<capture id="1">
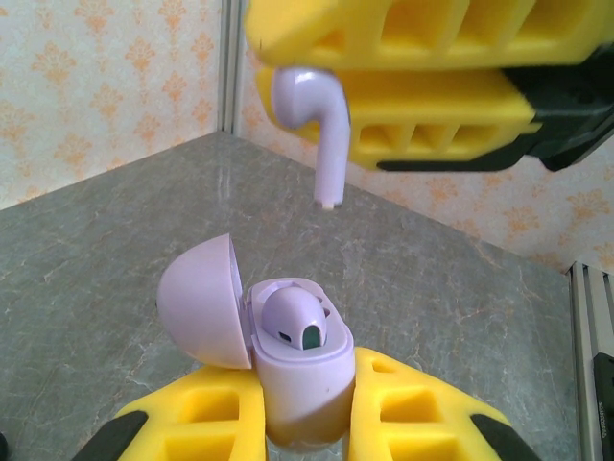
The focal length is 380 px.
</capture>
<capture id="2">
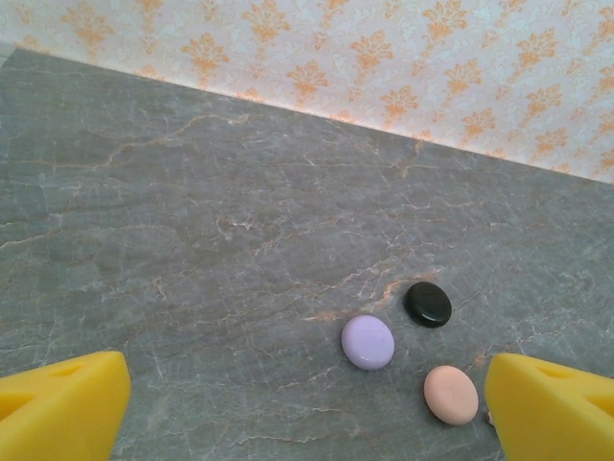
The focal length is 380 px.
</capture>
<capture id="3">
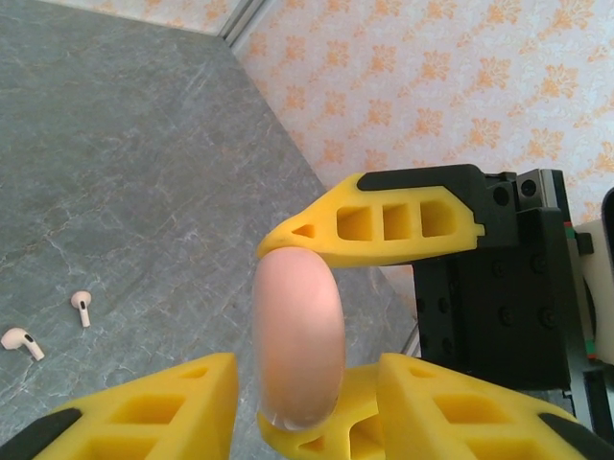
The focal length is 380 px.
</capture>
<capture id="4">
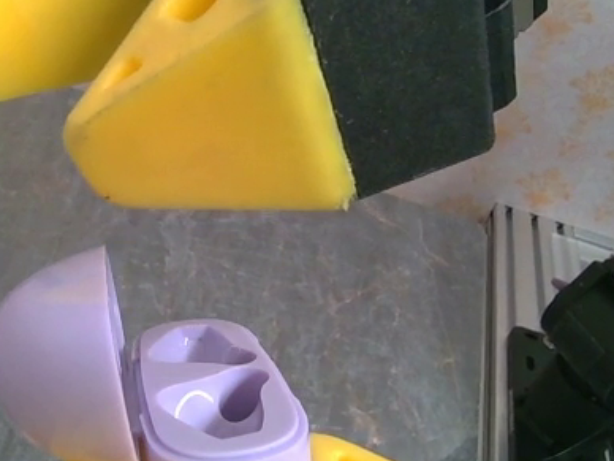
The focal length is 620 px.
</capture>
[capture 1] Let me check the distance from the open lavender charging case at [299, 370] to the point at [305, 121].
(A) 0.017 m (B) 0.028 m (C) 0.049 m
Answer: (C) 0.049 m
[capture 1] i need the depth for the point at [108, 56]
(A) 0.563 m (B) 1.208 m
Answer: (A) 0.563 m
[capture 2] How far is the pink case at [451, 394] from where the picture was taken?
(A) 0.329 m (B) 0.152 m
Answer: (A) 0.329 m
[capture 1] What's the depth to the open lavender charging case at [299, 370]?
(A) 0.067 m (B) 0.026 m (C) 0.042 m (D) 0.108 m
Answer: (A) 0.067 m
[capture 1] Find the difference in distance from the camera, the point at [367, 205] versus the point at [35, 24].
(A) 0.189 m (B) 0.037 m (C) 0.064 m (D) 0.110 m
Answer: (A) 0.189 m
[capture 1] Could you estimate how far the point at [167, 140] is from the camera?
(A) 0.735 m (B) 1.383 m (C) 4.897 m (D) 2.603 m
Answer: (A) 0.735 m
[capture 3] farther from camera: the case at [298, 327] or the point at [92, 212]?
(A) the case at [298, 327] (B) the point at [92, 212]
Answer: (B) the point at [92, 212]
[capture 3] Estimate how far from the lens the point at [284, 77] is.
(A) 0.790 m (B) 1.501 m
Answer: (A) 0.790 m
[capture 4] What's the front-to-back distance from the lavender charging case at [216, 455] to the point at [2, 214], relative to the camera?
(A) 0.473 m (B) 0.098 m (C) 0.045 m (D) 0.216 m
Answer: (A) 0.473 m
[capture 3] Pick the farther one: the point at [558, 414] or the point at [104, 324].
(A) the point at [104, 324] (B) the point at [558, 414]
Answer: (A) the point at [104, 324]
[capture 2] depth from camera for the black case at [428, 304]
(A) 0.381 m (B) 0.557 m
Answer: (A) 0.381 m
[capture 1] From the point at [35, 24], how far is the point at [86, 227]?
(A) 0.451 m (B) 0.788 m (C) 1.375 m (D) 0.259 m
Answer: (D) 0.259 m
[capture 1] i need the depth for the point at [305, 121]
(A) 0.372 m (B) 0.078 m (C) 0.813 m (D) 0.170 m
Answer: (B) 0.078 m
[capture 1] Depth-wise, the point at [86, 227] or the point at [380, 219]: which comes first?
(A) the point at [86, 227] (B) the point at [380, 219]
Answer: (A) the point at [86, 227]
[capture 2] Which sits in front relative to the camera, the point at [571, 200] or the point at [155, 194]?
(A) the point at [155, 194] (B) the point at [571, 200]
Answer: (A) the point at [155, 194]
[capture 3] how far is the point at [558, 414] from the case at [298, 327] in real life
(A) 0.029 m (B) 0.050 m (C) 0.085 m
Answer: (B) 0.050 m
